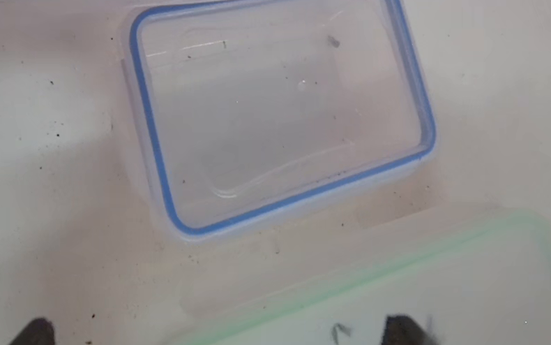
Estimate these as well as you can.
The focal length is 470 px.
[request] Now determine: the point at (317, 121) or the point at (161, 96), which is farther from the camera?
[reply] point at (317, 121)
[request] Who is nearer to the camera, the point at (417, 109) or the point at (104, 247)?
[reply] point at (104, 247)
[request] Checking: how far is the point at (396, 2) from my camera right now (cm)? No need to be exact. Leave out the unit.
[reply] 28
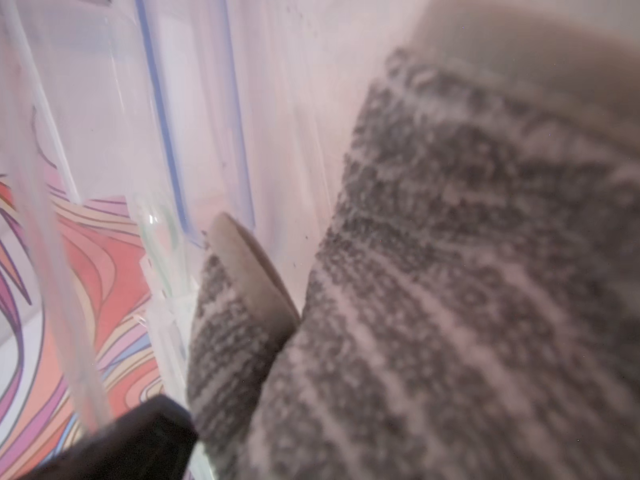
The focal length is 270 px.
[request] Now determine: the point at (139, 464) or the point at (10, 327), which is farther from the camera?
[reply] point at (10, 327)
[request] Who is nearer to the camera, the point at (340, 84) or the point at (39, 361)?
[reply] point at (340, 84)
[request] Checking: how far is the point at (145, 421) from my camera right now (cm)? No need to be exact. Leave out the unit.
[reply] 8
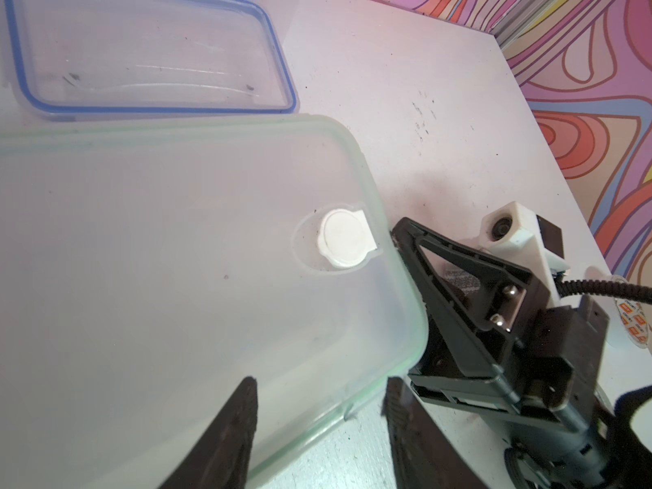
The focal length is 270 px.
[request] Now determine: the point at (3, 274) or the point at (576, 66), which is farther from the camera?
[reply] point at (576, 66)
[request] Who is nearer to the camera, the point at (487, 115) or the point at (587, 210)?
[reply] point at (487, 115)
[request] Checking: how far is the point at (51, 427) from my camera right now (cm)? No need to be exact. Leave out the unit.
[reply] 12
